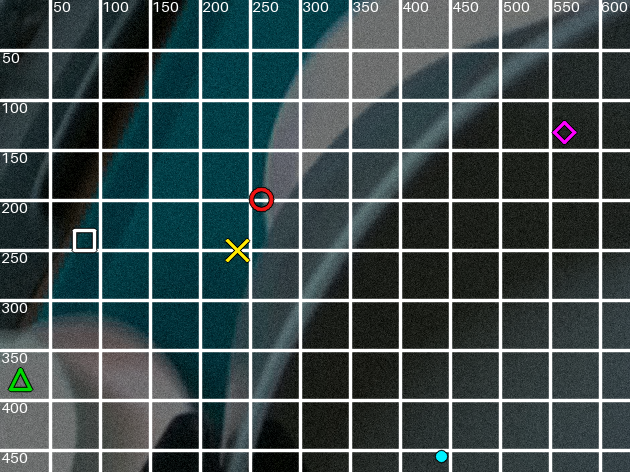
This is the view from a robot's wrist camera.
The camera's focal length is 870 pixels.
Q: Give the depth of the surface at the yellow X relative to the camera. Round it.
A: 0.38 m
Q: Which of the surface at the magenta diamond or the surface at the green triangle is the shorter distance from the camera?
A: the surface at the magenta diamond
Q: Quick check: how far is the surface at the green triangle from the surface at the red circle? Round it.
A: 0.14 m
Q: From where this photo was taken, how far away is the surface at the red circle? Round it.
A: 0.39 m
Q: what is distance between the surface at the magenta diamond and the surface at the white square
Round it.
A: 0.32 m
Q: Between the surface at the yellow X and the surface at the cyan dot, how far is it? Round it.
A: 0.26 m
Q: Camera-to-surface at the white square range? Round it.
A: 0.40 m
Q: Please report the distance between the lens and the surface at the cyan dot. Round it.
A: 0.13 m
